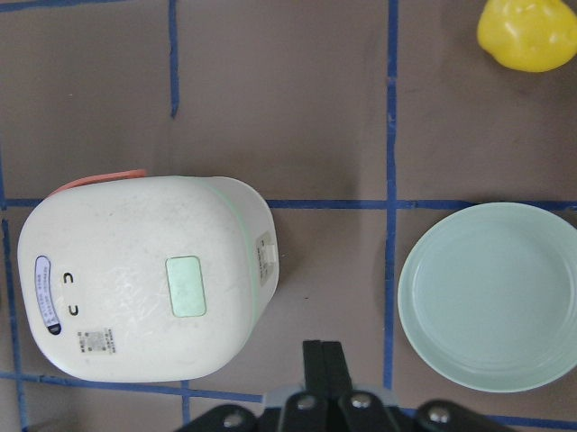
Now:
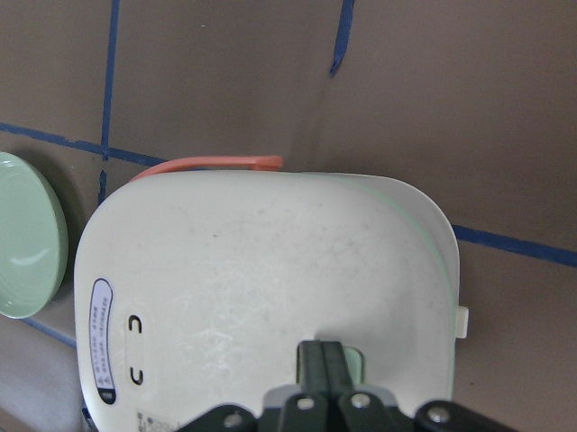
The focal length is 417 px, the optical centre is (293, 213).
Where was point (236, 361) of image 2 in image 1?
[134, 283]
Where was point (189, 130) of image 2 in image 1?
[75, 173]
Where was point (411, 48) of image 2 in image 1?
[219, 94]
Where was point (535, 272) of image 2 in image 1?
[321, 217]
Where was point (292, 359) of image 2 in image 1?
[163, 270]
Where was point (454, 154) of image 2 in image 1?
[260, 155]
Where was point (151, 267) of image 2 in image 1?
[72, 246]
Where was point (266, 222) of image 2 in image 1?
[135, 203]
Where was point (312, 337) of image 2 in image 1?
[171, 256]
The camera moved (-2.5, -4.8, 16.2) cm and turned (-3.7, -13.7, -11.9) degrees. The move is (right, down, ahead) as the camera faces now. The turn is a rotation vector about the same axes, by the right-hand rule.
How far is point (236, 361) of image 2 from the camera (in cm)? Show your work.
Same point in image 1: (134, 283)
Lens distortion: small
With the camera's turn undone = (134, 283) rotated by (3.7, 13.7, 11.9) degrees = (233, 230)
Parallax in y = 230 - 361 = -131 px
Pixels from centre = 230 - 213 = 17 px
Depth = (focal length × move down - pixels from centre × move ahead) / parallax = (417 × (-4.8) - 17 × 16.2) / (-131) = (-2001.6 - 275.4) / (-131) = -2277 / (-131) = 17.4 cm
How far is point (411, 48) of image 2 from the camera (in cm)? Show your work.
Same point in image 1: (219, 94)
Lens distortion: small
With the camera's turn undone = (219, 94) rotated by (3.7, 13.7, 11.9) degrees = (348, 63)
Parallax in x = 348 - 411 = -63 px
Pixels from centre = 348 - 293 = 55 px
Depth = (focal length × move right - pixels from centre × move ahead) / parallax = (417 × (-2.5) - 55 × 16.2) / (-63) = (-1042.5 - 891) / (-63) = -1933.5 / (-63) = 30.7 cm
